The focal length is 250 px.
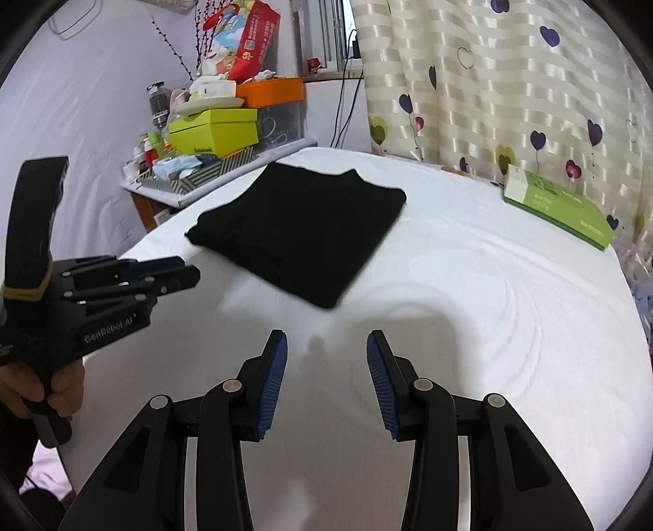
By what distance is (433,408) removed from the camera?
63 millimetres

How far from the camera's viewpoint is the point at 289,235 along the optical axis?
9.41 inches

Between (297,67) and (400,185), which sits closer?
(400,185)

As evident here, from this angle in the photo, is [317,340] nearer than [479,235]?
Yes

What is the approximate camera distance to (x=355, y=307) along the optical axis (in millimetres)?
197

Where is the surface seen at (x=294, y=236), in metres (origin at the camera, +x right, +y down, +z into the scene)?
(-0.030, -0.036, 0.238)

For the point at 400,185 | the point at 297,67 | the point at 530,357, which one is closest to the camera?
the point at 530,357

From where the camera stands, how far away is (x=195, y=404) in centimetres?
6.9

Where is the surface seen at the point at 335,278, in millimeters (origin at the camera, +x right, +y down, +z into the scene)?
(8, 3, 202)

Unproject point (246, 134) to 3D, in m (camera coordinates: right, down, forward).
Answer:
(-0.195, -0.347, 0.530)

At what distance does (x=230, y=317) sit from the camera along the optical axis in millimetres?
200

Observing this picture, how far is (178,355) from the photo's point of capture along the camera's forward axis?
17.1 cm

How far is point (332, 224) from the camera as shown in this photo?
25.0 centimetres

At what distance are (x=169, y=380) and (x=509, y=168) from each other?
0.59 metres

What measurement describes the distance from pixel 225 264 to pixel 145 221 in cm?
97.8

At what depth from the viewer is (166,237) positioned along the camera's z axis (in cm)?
32.9

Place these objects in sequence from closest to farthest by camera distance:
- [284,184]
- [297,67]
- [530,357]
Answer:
[530,357] < [284,184] < [297,67]

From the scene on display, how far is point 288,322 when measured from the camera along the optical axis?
19.2cm

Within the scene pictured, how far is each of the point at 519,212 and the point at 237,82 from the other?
714 mm

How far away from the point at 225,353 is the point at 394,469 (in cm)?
14.2

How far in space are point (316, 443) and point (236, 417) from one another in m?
0.08

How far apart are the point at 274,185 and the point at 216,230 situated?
100 mm

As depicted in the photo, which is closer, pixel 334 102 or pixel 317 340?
pixel 317 340
